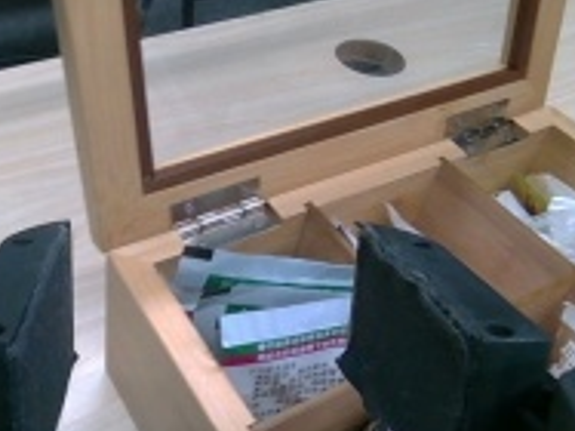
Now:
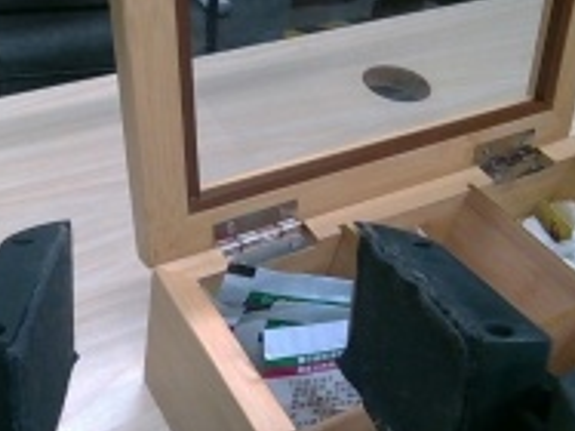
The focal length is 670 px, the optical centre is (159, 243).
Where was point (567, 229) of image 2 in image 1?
[542, 202]
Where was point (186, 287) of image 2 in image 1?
[140, 272]
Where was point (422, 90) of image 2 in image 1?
[397, 63]
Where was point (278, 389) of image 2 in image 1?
[237, 377]
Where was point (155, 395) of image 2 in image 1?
[117, 386]
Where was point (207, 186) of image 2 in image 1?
[162, 165]
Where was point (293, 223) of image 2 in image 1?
[257, 201]
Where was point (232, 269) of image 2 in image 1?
[188, 251]
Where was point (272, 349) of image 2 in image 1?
[230, 336]
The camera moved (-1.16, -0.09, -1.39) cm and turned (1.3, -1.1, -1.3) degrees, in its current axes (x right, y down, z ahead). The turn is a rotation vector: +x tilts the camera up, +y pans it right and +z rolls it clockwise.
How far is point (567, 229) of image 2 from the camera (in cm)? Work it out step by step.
Match in image 1: (542, 202)
Lens distortion: small
With the camera's turn undone = (542, 202) rotated by (-1.3, 1.1, 1.3) degrees = (560, 226)
Disparity in x = 560 - 567 = -7 px, too small to triangulate
Estimated depth ~ 30.9 cm
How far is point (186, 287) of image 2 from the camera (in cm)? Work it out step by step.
Match in image 1: (140, 272)
Lens distortion: small
With the camera's turn undone = (140, 272) rotated by (-1.3, 1.1, 1.3) degrees = (152, 287)
Disparity in x = 152 - 186 = -34 px
Pixels from centre = 152 - 159 = -7 px
Depth = (focal length * move right - pixels from centre * move ahead) / disparity = (670 * (-1.16) - (-7) * (-1.39)) / (-34) = (-777.2 - 9.73) / (-34) = -786.93 / (-34) = 23.1 cm
